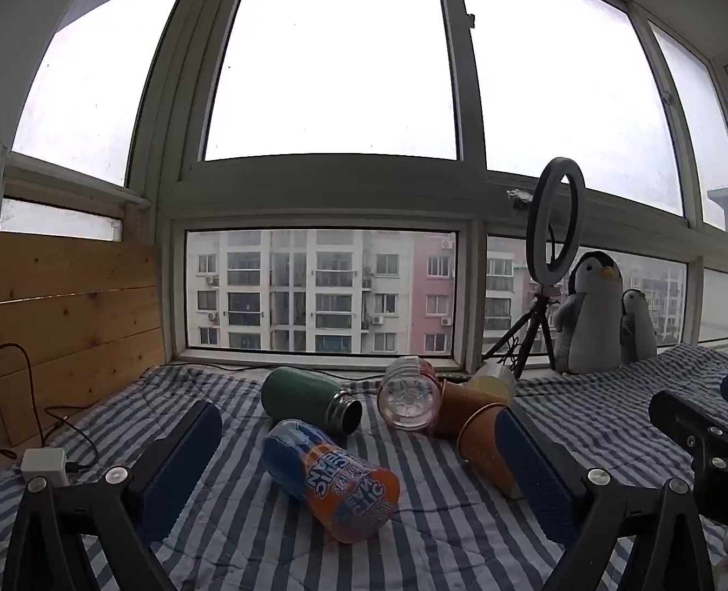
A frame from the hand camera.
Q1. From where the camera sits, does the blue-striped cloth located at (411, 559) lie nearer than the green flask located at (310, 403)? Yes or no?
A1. Yes.

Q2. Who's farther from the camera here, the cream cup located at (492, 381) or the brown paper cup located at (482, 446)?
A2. The cream cup.

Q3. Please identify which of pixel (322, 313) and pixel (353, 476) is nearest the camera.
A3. Pixel (353, 476).

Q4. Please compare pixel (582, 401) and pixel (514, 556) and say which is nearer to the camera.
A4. Pixel (514, 556).

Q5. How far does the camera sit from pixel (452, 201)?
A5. 669 mm.

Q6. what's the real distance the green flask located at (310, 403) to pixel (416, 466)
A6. 147 mm.

